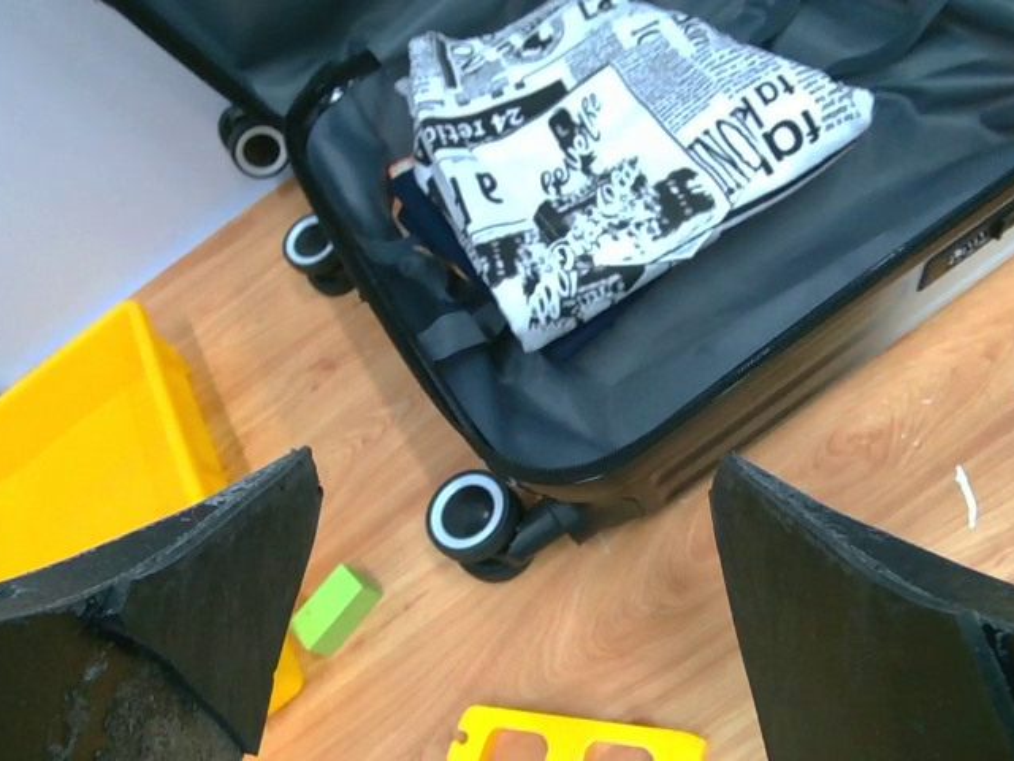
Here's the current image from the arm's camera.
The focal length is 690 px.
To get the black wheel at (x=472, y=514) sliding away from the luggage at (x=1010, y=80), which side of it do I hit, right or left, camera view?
Right

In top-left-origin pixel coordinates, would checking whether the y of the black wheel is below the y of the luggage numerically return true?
No

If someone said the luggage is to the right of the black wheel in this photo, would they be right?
Yes

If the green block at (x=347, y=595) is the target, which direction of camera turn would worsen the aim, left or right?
Right

